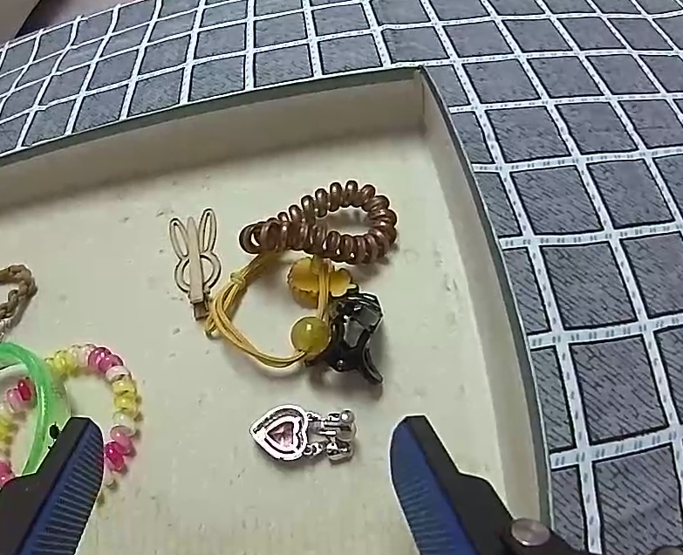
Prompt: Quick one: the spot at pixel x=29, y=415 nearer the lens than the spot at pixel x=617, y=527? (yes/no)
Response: no

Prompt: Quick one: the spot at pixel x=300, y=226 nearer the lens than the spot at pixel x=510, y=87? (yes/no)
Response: yes

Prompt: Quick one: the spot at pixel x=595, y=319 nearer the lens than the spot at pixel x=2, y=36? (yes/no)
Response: yes

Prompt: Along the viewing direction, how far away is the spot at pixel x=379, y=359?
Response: around 7.4 in

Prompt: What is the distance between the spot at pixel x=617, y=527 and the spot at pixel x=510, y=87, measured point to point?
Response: around 8.4 in

